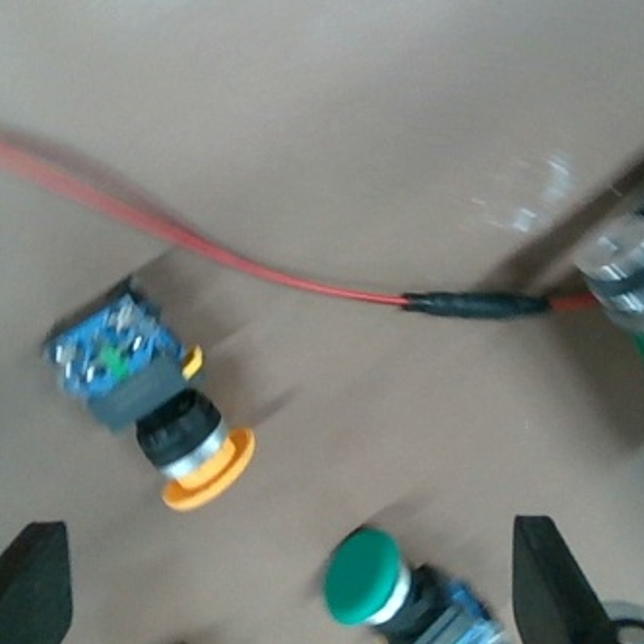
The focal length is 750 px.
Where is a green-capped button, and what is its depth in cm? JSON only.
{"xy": [365, 567], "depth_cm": 29.9}
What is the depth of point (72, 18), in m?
0.244
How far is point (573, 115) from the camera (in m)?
0.291
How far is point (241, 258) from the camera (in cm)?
27.6
